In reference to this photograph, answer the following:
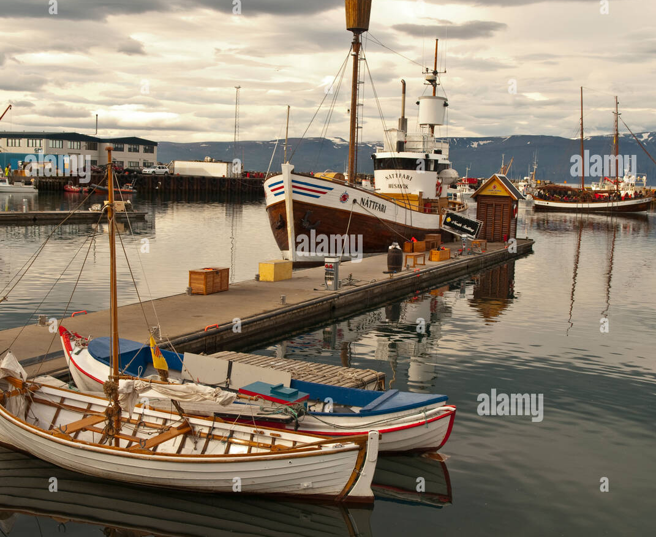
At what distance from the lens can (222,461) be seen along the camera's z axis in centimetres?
1110

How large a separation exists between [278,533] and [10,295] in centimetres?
2189

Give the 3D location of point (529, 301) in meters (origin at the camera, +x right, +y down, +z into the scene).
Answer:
(9.92, 1.63, 31.43)

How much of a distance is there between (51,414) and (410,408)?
7605mm

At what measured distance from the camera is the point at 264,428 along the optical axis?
11707 mm

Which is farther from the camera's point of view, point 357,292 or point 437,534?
point 357,292

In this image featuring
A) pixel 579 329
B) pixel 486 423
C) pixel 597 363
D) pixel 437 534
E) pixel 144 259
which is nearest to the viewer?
pixel 437 534

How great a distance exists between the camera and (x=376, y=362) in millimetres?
20372

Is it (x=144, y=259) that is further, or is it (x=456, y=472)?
(x=144, y=259)

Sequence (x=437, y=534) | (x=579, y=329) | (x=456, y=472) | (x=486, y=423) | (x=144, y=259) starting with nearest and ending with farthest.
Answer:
(x=437, y=534)
(x=456, y=472)
(x=486, y=423)
(x=579, y=329)
(x=144, y=259)

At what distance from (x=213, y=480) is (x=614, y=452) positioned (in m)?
8.61

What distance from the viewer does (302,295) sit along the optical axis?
86.6 ft

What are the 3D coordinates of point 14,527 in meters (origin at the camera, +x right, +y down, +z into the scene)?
(-5.23, 4.32, 10.62)

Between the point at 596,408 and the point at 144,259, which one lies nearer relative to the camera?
the point at 596,408

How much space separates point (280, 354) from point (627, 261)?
3610cm

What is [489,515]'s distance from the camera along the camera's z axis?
1113 cm

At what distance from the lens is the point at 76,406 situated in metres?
13.4

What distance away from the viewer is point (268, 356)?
67.4 ft

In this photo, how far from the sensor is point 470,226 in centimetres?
4970

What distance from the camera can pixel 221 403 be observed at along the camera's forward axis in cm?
1195

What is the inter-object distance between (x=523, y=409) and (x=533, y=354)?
5.50 metres

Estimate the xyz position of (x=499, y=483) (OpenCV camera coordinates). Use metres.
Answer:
(3.32, 4.16, 12.33)

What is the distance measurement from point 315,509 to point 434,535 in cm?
218
